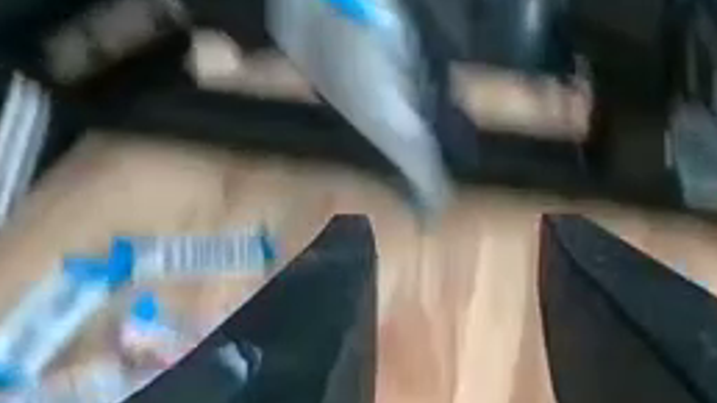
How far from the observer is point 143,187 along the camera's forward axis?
57.3cm

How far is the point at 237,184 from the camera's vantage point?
1.908ft

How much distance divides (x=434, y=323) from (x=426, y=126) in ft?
1.009

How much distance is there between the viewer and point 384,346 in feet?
1.510

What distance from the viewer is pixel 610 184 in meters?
0.569

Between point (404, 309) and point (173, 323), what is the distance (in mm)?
118

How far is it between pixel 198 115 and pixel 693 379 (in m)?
0.576

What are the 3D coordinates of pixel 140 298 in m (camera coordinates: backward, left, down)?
(-0.467, 0.109, 0.048)

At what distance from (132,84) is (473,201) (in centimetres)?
35.5

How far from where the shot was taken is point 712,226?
0.563 m

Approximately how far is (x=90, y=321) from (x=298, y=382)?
412mm

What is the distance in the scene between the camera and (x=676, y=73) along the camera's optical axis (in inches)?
20.59

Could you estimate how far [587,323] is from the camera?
0.297 ft

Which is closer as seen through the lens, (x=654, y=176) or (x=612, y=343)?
(x=612, y=343)

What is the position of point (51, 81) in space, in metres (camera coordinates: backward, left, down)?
(-0.236, 0.080, -0.031)

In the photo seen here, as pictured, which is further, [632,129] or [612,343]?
[632,129]

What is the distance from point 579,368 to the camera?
3.67 inches

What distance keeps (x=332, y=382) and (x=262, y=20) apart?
0.149 metres

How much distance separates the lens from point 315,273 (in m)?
0.088

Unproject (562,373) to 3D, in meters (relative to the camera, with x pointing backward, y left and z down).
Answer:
(-0.100, -0.022, 0.018)
